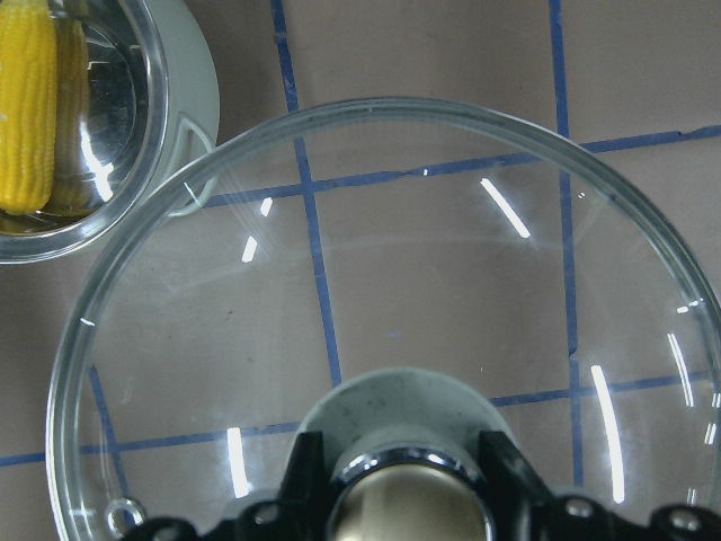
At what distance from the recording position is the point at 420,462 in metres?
0.12

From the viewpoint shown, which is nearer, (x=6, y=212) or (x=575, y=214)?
(x=6, y=212)

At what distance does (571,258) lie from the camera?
0.49 metres

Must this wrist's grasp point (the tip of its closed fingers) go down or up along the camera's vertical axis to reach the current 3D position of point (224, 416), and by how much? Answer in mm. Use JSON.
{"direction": "down", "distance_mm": 89}

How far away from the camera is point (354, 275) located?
19.75 inches

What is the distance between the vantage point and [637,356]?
492 millimetres

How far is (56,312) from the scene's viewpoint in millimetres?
514

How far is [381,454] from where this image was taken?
125 millimetres

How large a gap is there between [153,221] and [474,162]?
0.34 metres

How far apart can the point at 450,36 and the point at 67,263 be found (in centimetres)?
41.6

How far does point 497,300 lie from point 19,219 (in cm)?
41.7

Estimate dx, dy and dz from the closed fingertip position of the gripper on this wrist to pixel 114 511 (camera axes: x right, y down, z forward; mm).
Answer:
(-104, 30, 32)

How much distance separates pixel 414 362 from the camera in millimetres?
519

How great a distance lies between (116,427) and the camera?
520mm

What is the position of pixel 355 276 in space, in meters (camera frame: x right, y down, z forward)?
(-0.011, 0.009, 0.502)

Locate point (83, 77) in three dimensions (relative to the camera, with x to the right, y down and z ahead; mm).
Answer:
(-228, -153, 417)

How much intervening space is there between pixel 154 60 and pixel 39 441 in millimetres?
431

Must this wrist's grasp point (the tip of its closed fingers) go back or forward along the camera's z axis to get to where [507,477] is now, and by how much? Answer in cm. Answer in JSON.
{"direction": "back", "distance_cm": 3.5}

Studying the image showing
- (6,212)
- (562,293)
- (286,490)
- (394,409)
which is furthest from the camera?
(562,293)

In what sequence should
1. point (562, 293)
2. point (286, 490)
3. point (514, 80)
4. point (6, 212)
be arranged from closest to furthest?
point (286, 490)
point (6, 212)
point (514, 80)
point (562, 293)

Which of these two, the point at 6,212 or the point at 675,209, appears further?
the point at 675,209

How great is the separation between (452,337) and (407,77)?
24.8 centimetres

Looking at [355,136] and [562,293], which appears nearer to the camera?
[355,136]

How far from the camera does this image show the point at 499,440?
5.60 inches

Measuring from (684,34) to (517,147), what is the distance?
375mm

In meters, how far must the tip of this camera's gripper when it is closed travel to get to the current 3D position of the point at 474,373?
0.38

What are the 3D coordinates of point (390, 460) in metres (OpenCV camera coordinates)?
(0.005, 0.046, 0.124)
